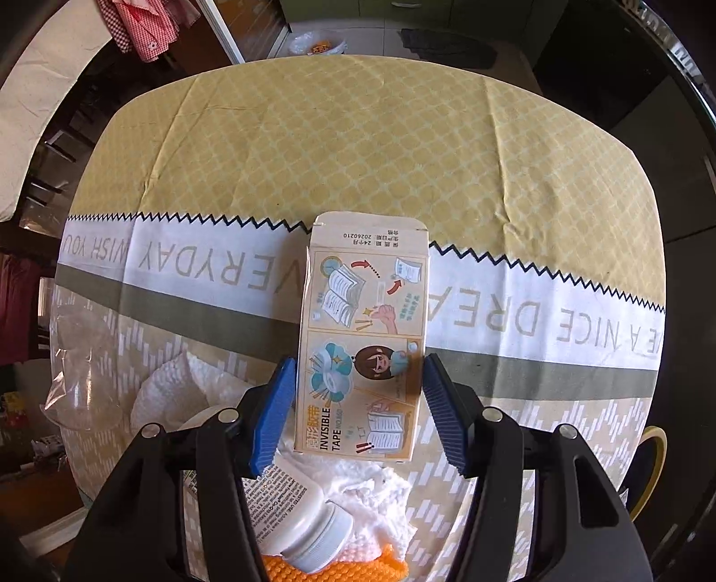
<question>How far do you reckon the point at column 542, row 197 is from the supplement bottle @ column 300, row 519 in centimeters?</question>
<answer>20.6 centimeters.</answer>
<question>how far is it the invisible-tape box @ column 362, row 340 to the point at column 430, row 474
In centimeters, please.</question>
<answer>8.9 centimeters.</answer>
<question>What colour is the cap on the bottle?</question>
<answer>The bottle's cap is white.</answer>
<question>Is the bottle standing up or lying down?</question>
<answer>The bottle is lying on its side.</answer>
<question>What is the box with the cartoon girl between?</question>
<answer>The two gripper jaws</answer>
